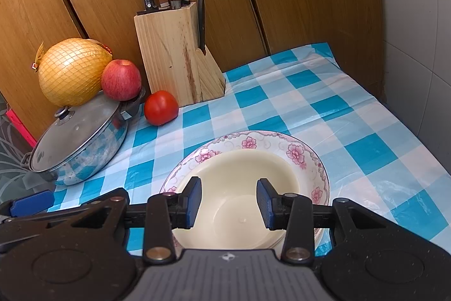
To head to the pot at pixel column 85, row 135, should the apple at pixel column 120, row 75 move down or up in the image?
down

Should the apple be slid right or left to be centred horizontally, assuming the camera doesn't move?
right

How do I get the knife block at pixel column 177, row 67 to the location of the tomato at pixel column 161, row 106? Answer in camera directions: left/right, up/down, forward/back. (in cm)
2.8 cm left, 7.5 cm down, 0.5 cm back

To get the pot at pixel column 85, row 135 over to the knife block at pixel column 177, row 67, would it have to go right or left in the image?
right

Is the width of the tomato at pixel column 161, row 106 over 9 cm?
no

